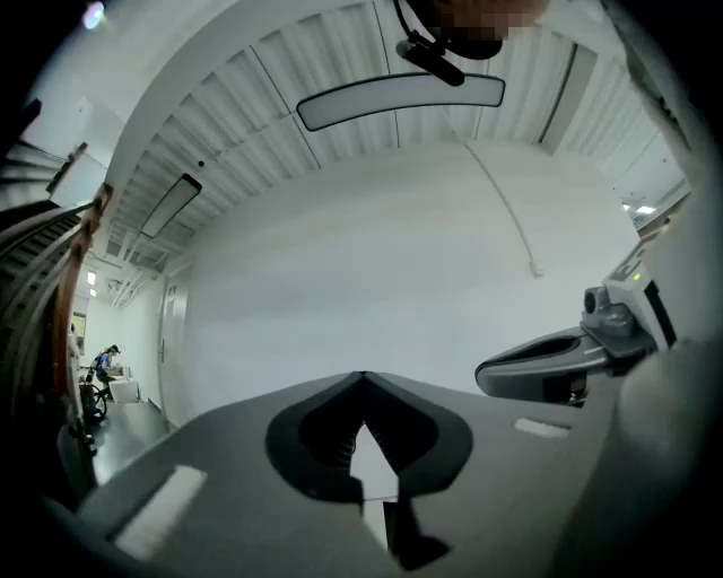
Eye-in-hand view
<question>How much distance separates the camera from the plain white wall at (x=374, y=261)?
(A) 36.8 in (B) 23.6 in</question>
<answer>(A) 36.8 in</answer>
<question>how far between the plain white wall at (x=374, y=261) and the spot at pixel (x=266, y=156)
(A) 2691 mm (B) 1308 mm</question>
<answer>(B) 1308 mm</answer>
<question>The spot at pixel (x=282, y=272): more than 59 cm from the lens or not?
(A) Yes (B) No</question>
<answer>(A) Yes</answer>
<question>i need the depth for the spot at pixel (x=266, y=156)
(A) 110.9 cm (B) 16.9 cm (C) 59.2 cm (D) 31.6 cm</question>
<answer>(A) 110.9 cm</answer>
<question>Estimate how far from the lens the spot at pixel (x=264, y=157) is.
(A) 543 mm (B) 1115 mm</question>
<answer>(B) 1115 mm</answer>
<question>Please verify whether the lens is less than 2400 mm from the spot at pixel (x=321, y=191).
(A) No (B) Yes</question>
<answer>(B) Yes</answer>
